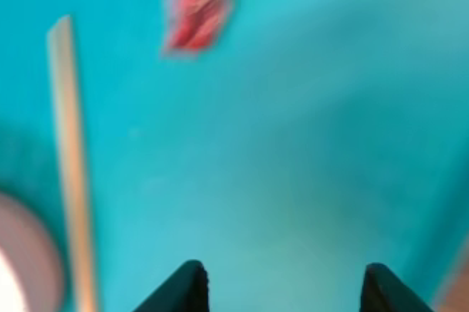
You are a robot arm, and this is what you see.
Query: Relative to the hand, does the chopstick fall on the left or right?
Result: Left.
Query: L/R offset to the white bowl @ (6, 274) from the tips? I need it in inches.
Result: Left by 5.2 in.
Query: With 4 in more along my pointing direction, would I still be short of the chopstick? Return a boolean.
Result: True
Query: how far in front of the tool tip is the white bowl, along the approach
I need it in inches.
Result: 3.8 in.
